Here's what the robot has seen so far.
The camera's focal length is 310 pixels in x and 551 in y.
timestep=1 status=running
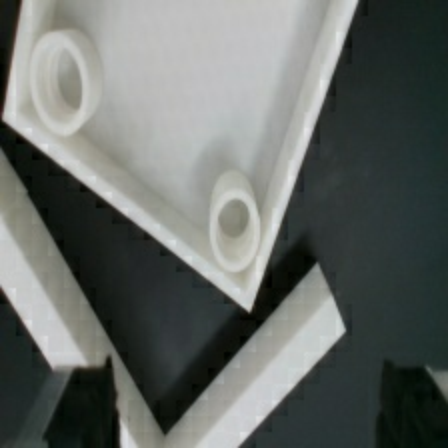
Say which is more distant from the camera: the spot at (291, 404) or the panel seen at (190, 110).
The spot at (291, 404).

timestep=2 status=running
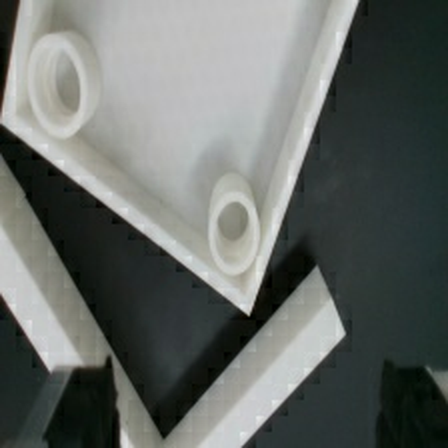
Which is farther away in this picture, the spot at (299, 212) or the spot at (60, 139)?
The spot at (299, 212).

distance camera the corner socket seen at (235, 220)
Around 230mm.

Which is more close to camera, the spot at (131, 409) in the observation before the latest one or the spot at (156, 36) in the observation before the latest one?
The spot at (156, 36) in the observation before the latest one.

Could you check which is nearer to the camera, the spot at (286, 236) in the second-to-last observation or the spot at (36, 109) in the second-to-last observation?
The spot at (36, 109) in the second-to-last observation.

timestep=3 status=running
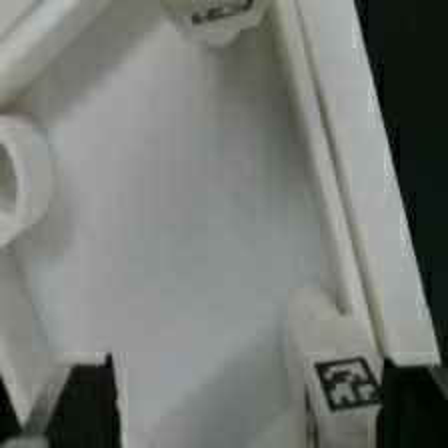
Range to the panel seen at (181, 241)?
Around 170mm.

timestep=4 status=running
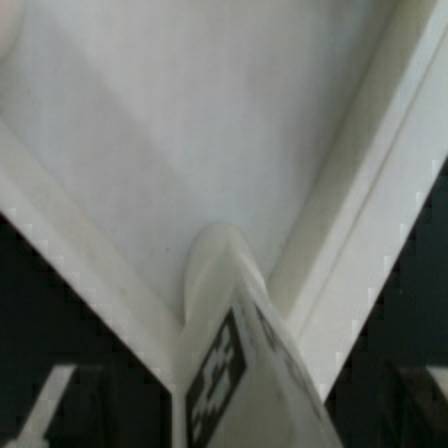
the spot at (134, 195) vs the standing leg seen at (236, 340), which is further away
The spot at (134, 195).

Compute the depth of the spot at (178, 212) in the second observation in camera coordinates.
Around 227mm.

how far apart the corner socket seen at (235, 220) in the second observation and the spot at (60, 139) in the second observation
Around 118mm.

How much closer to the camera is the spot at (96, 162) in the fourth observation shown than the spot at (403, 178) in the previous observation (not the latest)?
36mm.

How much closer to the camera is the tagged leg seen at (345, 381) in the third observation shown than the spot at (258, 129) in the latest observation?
24mm.

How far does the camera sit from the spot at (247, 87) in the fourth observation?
Around 138mm.

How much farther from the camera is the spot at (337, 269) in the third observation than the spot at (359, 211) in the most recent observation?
32mm.

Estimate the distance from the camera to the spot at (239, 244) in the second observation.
Around 224mm.

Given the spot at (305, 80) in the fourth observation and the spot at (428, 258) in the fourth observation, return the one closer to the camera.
The spot at (305, 80) in the fourth observation.

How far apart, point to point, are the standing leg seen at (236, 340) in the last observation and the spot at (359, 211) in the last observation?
Around 70mm.

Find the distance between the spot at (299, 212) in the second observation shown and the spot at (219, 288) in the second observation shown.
Around 70mm.

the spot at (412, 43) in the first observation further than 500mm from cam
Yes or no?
No.

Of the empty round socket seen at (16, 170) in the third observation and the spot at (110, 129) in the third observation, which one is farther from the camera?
The spot at (110, 129) in the third observation.

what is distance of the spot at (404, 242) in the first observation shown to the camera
Around 249mm.

